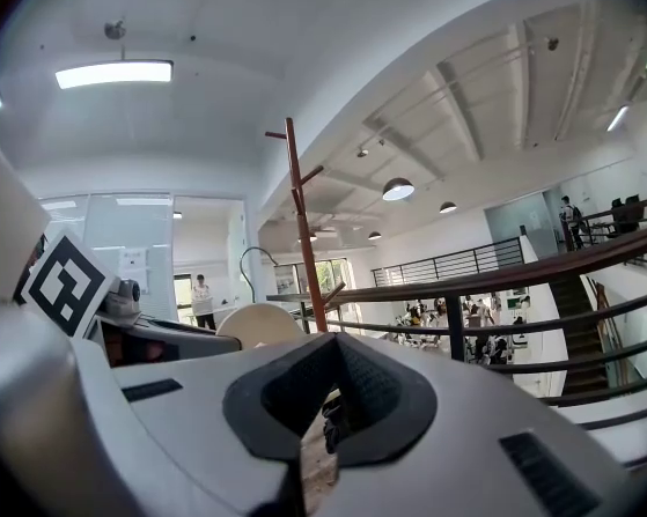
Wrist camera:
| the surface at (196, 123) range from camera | 1.9 meters |
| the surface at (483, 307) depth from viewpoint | 4.6 meters |
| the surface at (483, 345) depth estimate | 3.3 meters |
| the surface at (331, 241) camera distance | 5.7 meters |
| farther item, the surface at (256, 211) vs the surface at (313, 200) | the surface at (313, 200) |
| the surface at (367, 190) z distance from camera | 5.0 meters |
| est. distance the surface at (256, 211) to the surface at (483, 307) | 7.2 meters |
